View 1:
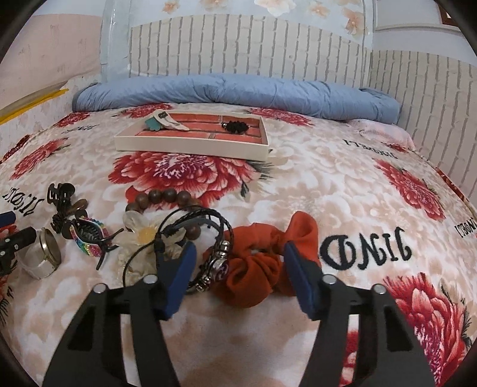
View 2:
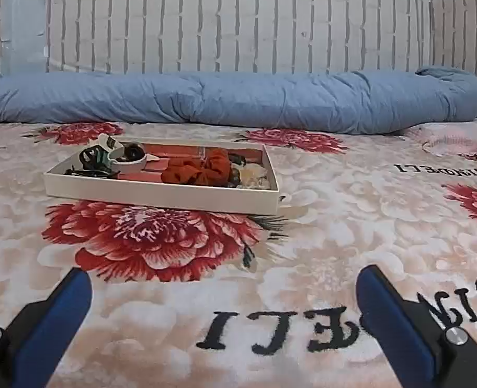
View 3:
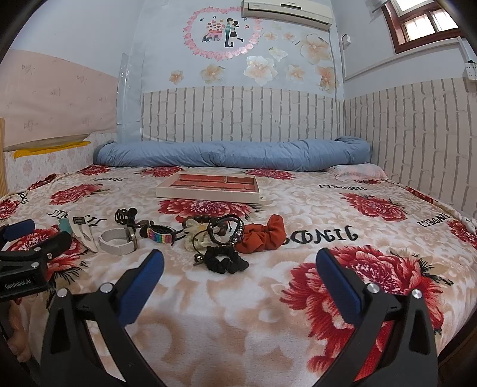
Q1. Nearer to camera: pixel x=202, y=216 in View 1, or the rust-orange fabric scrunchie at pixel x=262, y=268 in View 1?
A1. The rust-orange fabric scrunchie at pixel x=262, y=268 in View 1.

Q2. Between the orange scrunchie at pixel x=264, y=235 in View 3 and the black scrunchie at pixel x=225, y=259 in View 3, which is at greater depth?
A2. The orange scrunchie.

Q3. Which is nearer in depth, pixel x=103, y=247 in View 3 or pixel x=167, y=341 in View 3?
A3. Pixel x=167, y=341 in View 3.

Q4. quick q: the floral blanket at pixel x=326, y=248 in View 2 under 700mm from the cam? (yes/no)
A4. Yes.

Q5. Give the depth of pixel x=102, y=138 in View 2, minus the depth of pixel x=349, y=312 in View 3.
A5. 483mm.

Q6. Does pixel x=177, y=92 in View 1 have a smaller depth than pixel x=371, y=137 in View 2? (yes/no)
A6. Yes.

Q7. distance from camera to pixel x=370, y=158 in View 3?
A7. 1062mm.

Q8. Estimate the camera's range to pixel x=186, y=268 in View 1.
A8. 90mm.

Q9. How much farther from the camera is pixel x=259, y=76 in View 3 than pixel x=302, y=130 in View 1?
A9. 788mm.

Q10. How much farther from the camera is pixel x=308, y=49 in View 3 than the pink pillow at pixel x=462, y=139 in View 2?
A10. 385mm.

